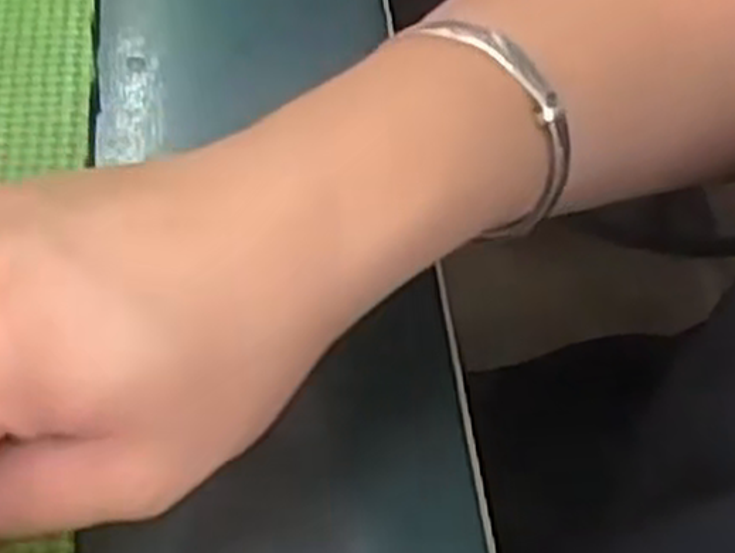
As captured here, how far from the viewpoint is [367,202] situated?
0.736 ft

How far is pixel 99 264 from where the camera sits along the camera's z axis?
0.20 m

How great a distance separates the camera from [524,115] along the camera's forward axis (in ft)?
0.81

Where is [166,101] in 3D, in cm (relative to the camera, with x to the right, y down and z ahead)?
(-6.0, -5.2, 32.7)

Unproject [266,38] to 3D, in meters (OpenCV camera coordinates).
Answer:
(-0.032, -0.075, 0.346)

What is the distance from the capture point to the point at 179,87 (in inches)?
12.97

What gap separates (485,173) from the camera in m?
0.24

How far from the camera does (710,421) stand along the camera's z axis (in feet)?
0.69

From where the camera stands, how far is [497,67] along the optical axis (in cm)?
24.6

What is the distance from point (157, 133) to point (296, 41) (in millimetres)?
57

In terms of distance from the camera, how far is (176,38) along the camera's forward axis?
0.34 meters

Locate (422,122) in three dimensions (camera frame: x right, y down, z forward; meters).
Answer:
(0.012, -0.033, 0.239)

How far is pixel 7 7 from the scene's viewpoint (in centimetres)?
32.7
